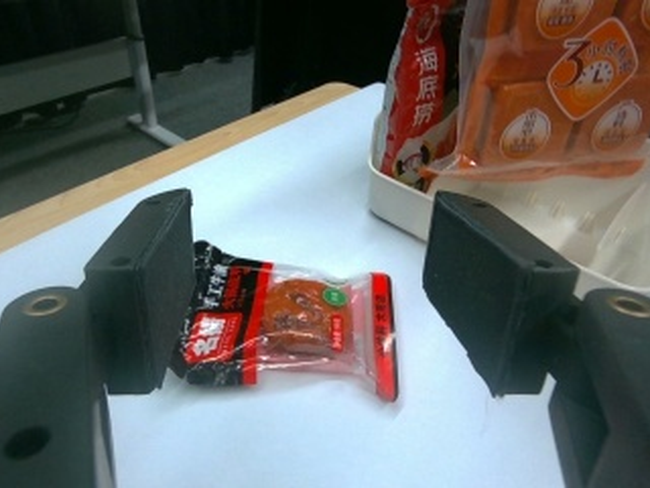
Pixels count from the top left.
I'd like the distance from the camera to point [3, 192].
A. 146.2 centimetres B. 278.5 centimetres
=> A. 146.2 centimetres
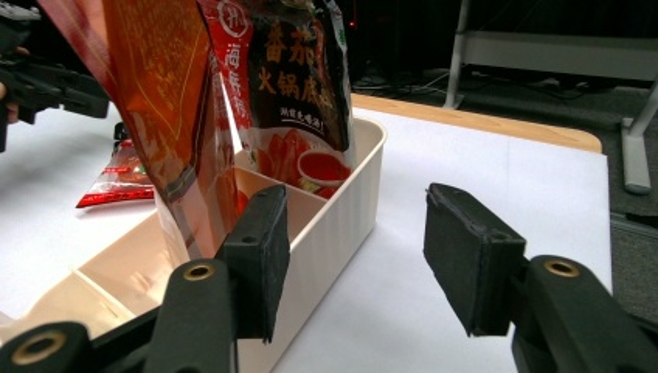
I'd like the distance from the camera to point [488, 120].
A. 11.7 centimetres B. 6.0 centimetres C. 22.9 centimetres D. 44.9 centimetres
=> D. 44.9 centimetres
